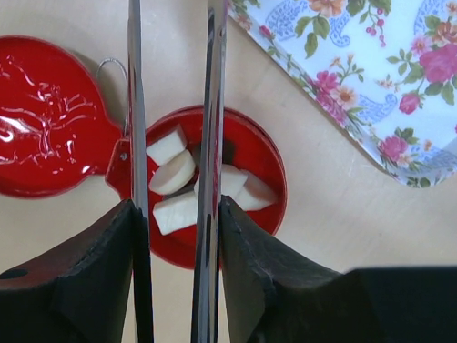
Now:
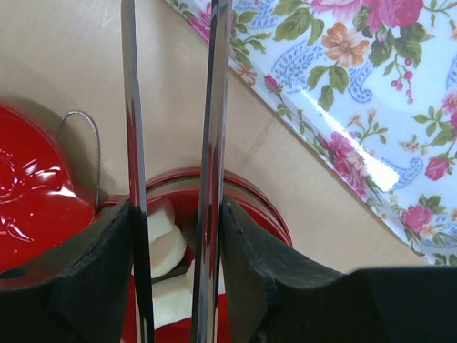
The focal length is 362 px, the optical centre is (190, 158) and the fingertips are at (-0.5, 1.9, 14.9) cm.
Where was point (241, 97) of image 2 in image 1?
[240, 44]
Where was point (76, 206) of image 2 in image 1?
[108, 131]
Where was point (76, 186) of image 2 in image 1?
[109, 116]
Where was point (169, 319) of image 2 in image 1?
[180, 224]
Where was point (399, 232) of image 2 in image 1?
[374, 155]
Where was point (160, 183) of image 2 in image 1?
[175, 113]
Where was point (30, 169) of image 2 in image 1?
[74, 102]
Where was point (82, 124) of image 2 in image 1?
[114, 69]
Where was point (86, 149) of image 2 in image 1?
[117, 89]
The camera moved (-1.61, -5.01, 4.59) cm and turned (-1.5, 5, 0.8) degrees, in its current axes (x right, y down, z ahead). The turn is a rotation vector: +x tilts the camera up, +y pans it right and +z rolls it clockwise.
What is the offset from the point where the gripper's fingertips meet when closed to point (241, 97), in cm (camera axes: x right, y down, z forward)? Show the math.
In image 1: (240, 44)
Lens distortion: small
Without the rotation = (240, 44) rotated by (1.5, -5, -0.8) degrees = (207, 34)
Disparity in y = 34 - 97 = -63 px
Pixels from centre = 34 - 158 = -124 px
Depth = (focal length * move down - pixels from centre * move ahead) / disparity = (362 * (-5.01) - (-124) * 4.59) / (-63) = (-1813.62 - (-569.16)) / (-63) = -1244.46 / (-63) = 19.8 cm
Right of the camera = (x - centre x) * depth / focal length = (241 - 190) * 19.8 / 362 = 2.8 cm
Down from the camera = (y - centre y) * depth / focal length = (97 - 158) * 19.8 / 362 = -3.3 cm
From the fingertips = (right, down, depth) - fingertips = (2.8, -3.3, 19.8) - (-0.5, 1.9, 14.9) = (3.3, -5.2, 4.9) cm
Would closing now pinch that exact spot? no
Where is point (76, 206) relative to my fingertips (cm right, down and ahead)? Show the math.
In image 1: (108, 131)
Lens distortion: small
Without the rotation = (108, 131) rotated by (1.5, -5, -0.8) degrees = (73, 122)
Disparity in y = 122 - 206 = -84 px
Pixels from centre = 122 - 158 = -36 px
Depth = (focal length * move down - pixels from centre * move ahead) / disparity = (362 * (-5.01) - (-36) * 4.59) / (-84) = (-1813.62 - (-165.24)) / (-84) = -1648.38 / (-84) = 19.6 cm
Right of the camera = (x - centre x) * depth / focal length = (76 - 190) * 19.6 / 362 = -6.2 cm
Down from the camera = (y - centre y) * depth / focal length = (206 - 158) * 19.6 / 362 = 2.6 cm
From the fingertips = (right, down, depth) - fingertips = (-6.2, 2.6, 19.6) - (-0.5, 1.9, 14.9) = (-5.7, 0.7, 4.7) cm
Would closing now pinch that exact spot? no
